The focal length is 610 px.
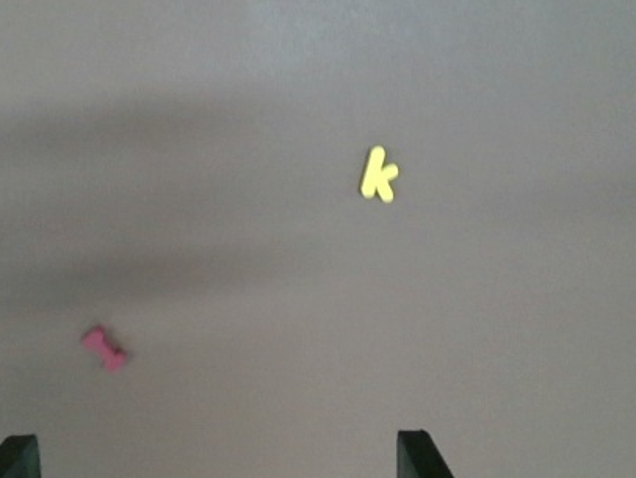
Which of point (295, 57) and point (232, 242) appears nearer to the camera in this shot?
point (295, 57)

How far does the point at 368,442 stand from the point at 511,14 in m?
0.322

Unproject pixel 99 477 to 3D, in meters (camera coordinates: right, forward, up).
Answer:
(-0.167, 0.453, -0.182)

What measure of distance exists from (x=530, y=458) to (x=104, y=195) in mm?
382

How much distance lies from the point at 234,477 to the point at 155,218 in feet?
0.696

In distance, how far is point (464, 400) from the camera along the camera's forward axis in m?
0.475

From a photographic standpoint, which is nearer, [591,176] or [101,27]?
[101,27]

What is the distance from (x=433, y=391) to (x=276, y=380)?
119 mm

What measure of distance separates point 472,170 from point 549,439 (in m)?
0.227

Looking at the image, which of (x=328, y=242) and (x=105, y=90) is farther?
(x=328, y=242)

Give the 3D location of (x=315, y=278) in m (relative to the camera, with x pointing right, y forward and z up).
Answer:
(-0.003, 0.432, -0.027)

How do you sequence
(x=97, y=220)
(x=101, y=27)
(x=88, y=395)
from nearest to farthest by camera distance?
(x=101, y=27), (x=97, y=220), (x=88, y=395)

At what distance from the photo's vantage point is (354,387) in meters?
0.460

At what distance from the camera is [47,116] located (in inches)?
14.86

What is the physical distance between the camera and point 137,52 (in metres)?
0.375

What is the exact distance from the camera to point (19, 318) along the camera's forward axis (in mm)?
411

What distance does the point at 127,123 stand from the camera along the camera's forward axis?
38.6 centimetres

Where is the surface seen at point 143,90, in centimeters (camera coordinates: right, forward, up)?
(-11.3, 38.1, 9.7)

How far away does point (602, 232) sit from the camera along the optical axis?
451 millimetres

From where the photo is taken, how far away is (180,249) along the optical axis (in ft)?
1.357

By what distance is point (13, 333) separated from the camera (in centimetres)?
41.4

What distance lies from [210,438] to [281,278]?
137 millimetres

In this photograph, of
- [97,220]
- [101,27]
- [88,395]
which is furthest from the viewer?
[88,395]
